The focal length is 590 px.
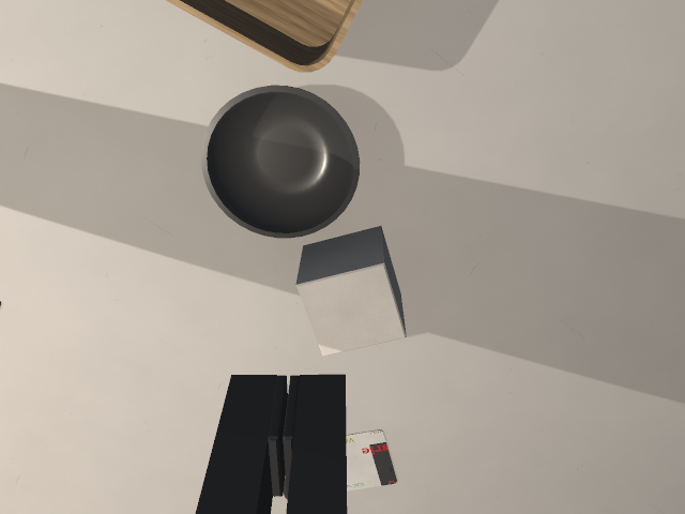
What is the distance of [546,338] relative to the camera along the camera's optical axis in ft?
1.239

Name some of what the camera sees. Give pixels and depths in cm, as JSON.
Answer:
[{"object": "bowl", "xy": [280, 162], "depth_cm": 32.3}, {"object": "cube", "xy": [351, 291], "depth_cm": 30.9}]

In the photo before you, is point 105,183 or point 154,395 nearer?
point 105,183

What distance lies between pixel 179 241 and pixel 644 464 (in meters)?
0.359

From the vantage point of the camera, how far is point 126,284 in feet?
1.201

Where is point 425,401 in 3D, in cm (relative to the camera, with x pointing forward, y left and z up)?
(40.3, -5.6, -9.8)

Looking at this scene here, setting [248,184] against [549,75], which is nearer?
[549,75]

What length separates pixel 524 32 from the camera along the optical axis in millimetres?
294

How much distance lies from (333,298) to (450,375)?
12.5 cm

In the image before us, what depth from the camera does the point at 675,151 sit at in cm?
32.0

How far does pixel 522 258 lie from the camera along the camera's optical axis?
1.154ft

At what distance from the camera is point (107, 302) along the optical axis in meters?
0.372

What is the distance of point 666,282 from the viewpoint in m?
0.357

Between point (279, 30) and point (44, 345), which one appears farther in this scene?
point (44, 345)

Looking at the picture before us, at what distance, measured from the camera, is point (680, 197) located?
1.089 feet

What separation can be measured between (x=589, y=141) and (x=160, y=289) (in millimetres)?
264

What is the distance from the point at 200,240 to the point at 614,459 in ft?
1.074

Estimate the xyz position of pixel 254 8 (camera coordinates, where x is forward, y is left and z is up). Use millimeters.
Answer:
(289, 43, 121)
